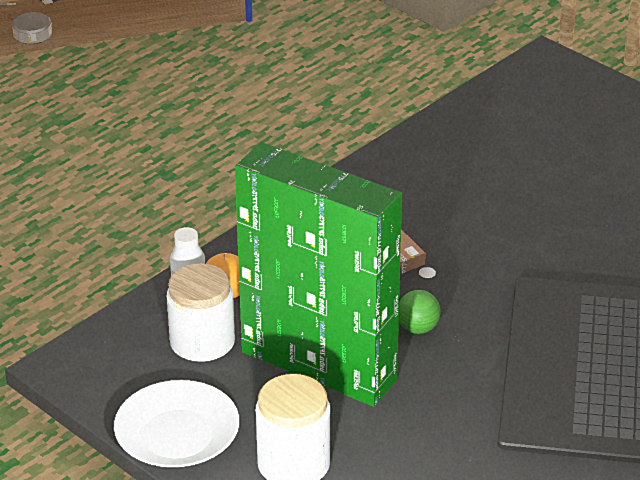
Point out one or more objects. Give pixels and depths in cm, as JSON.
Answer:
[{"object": "jar", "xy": [200, 312], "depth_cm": 243.7}]

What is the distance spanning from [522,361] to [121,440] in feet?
1.71

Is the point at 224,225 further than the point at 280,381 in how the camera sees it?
Yes

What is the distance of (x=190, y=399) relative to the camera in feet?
7.94

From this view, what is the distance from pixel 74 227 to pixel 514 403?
154.6 centimetres

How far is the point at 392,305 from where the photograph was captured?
7.764ft

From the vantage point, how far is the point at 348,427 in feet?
7.86

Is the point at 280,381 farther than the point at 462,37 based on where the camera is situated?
No

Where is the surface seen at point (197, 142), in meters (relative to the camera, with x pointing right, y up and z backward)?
(-0.251, 0.200, -3.982)

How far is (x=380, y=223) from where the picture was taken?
2.25 m

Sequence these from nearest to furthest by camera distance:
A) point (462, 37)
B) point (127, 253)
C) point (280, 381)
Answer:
1. point (280, 381)
2. point (127, 253)
3. point (462, 37)

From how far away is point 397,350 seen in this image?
2430 mm

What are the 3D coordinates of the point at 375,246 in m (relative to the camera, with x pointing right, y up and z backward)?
(0.065, -0.008, -2.266)

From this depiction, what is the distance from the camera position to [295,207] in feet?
7.56

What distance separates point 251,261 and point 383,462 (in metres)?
0.29

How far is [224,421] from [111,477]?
0.89 m

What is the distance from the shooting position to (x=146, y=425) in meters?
2.40

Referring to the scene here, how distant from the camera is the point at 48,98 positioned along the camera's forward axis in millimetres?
4109
